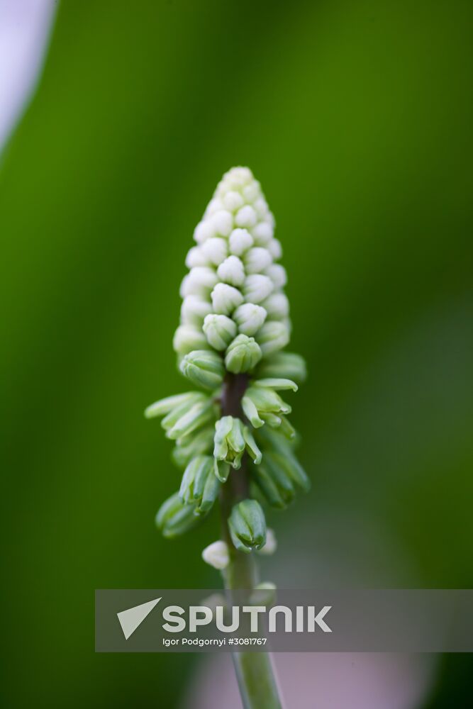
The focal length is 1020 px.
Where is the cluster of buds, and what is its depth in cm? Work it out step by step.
Location: (222, 354)
Endpoints: (222, 567), (239, 167)
Span in pixels = sqrt((239 - 222)^2 + (567 - 167)^2) = 400 px
True span ≈ 5.4 cm
Depth = focal length * true span / span in pixels = 1020 * 5.4 / 400 = 13.8 cm
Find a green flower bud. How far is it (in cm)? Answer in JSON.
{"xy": [170, 403], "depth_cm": 14.3}
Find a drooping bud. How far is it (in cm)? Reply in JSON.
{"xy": [229, 441], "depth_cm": 13.0}
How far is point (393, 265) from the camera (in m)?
0.198
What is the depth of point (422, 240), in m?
0.198
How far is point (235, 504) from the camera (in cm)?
13.4
